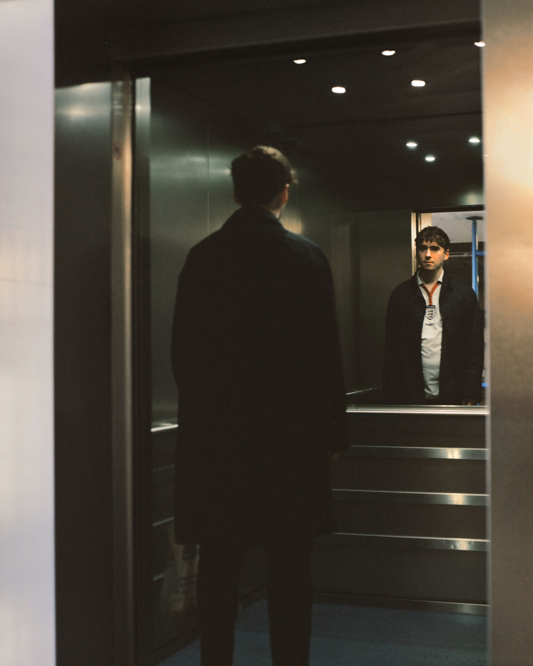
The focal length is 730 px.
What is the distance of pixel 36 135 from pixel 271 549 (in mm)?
1887

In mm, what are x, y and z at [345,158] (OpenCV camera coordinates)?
(318, -700, 2914)

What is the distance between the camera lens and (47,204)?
2.88 m

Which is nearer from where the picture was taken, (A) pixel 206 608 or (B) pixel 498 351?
(B) pixel 498 351

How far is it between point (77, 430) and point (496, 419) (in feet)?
5.33

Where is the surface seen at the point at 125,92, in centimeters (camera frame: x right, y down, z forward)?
(-59, -102, 307)

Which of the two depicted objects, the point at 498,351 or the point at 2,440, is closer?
the point at 498,351

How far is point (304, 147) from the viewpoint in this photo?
2924mm

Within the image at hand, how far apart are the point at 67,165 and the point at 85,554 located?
1.58 m

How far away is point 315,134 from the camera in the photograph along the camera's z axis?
2.92 metres

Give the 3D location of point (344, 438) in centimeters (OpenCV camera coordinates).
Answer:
(30, 41, 283)

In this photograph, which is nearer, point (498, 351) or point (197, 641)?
point (498, 351)

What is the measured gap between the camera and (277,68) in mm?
2916

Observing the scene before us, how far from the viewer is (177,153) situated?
306 cm

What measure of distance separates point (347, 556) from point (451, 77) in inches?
74.5

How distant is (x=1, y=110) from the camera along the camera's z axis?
9.78 ft

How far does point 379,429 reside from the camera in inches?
113

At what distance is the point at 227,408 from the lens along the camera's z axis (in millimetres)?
2824

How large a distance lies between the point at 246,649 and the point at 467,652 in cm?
84

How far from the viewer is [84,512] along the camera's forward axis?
116 inches

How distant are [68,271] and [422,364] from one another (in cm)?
145
